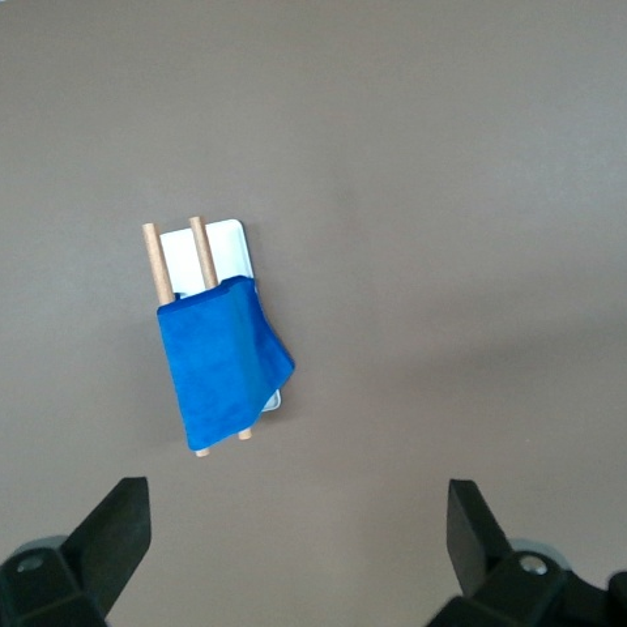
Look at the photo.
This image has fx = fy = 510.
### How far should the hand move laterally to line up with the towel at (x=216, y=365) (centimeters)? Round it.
11 centimeters left

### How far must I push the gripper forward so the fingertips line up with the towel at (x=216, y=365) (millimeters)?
358 millimeters

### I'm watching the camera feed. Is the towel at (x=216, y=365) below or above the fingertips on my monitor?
above

